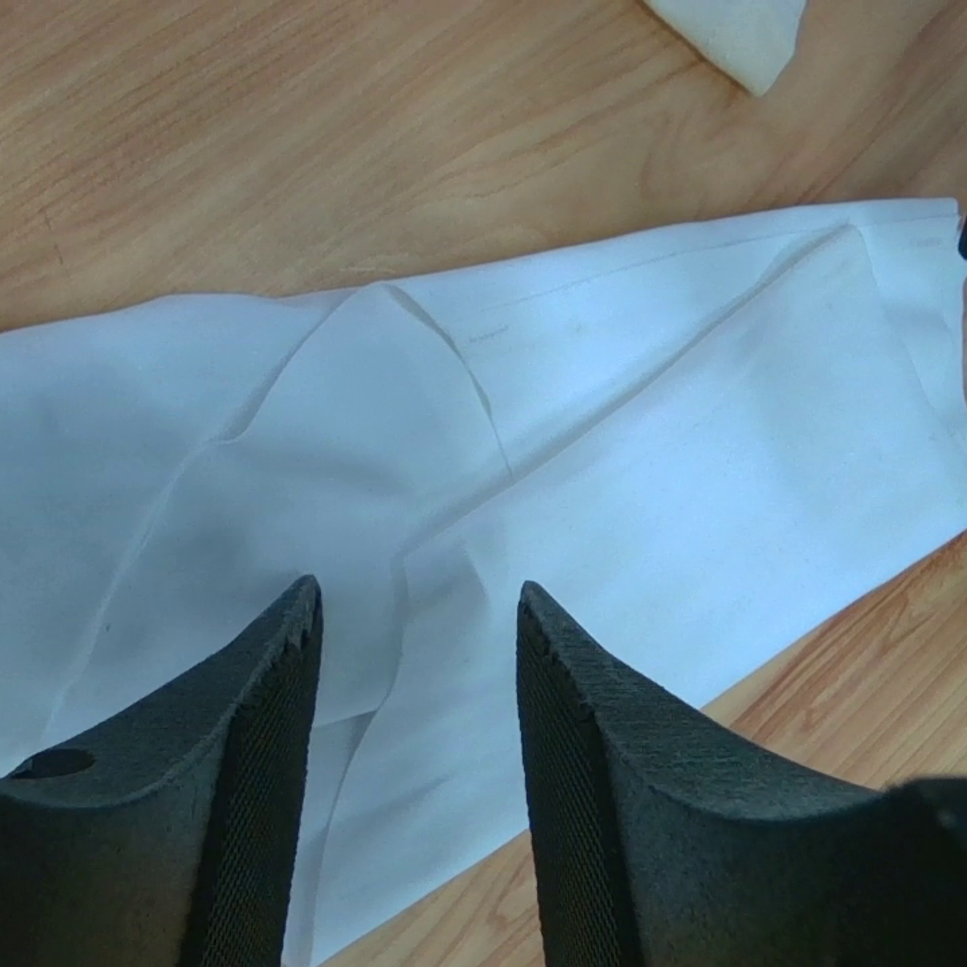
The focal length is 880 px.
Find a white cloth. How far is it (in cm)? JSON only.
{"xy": [639, 418], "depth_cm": 16.9}
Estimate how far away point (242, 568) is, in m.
0.144
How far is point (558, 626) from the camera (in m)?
0.123
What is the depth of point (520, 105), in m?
0.161
